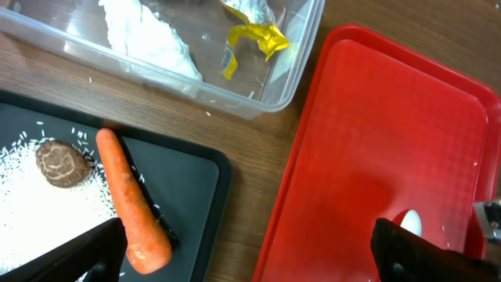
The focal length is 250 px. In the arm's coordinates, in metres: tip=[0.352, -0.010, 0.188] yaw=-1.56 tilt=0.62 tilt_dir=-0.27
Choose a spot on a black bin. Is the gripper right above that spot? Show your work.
Black bin: pixel (196, 188)
Spot straight below the gripper: (215, 194)
Error right in the image: about -0.022 m
Error up in the image: about 0.006 m
Image right, in the arm's axes = (cos(yaw), sin(yaw)) = (cos(-1.56), sin(-1.56)) = (0.011, -1.000)
Image up, in the arm's axes = (-sin(yaw), cos(yaw)) = (1.000, 0.011)
Move = error right * image right + error up * image up = -0.022 * (0.011, -1.000) + 0.006 * (1.000, 0.011) = (0.006, 0.022) m
Goal = tip + move = (0.352, -0.010) + (0.006, 0.022) = (0.358, 0.012) m
Distance to move = sqrt(0.006^2 + 0.022^2) = 0.023 m
Lined up (within 0.02 m)? 0.023 >= 0.02, so no
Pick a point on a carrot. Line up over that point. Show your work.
Carrot: pixel (134, 211)
Spot straight below the gripper: (215, 194)
Error right in the image: about -0.078 m
Error up in the image: about -0.014 m
Image right, in the arm's axes = (cos(yaw), sin(yaw)) = (cos(-1.56), sin(-1.56)) = (0.011, -1.000)
Image up, in the arm's axes = (-sin(yaw), cos(yaw)) = (1.000, 0.011)
Move = error right * image right + error up * image up = -0.078 * (0.011, -1.000) + (-0.014) * (1.000, 0.011) = (-0.015, 0.078) m
Goal = tip + move = (0.352, -0.010) + (-0.015, 0.078) = (0.337, 0.068) m
Distance to move = sqrt((-0.015)^2 + 0.078^2) = 0.079 m
Lined up already (within 0.02 m)? 0.079 >= 0.02, so no
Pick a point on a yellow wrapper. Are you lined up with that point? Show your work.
Yellow wrapper: pixel (268, 38)
Spot straight below the gripper: (215, 194)
Error right in the image: about 0.051 m
Error up in the image: about 0.172 m
Image right, in the arm's axes = (cos(yaw), sin(yaw)) = (cos(-1.56), sin(-1.56)) = (0.011, -1.000)
Image up, in the arm's axes = (-sin(yaw), cos(yaw)) = (1.000, 0.011)
Move = error right * image right + error up * image up = 0.051 * (0.011, -1.000) + 0.172 * (1.000, 0.011) = (0.173, -0.049) m
Goal = tip + move = (0.352, -0.010) + (0.173, -0.049) = (0.525, -0.059) m
Distance to move = sqrt(0.173^2 + (-0.049)^2) = 0.180 m
Lined up (within 0.02 m)? 0.180 >= 0.02, so no
